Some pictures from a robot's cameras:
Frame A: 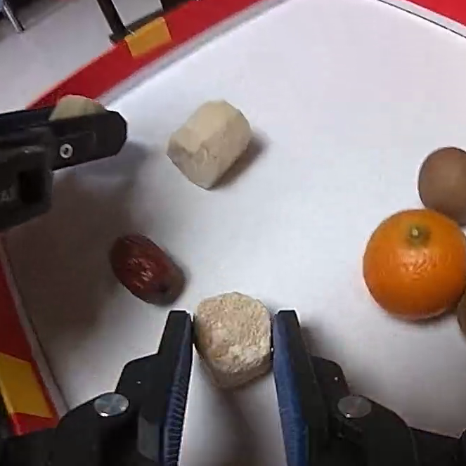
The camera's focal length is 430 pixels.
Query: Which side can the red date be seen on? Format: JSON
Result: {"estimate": "left"}
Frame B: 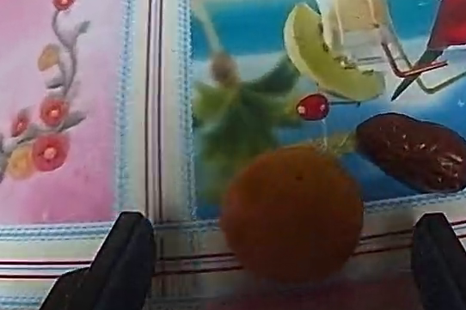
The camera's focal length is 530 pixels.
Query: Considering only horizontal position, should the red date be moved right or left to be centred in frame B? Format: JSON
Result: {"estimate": "left"}
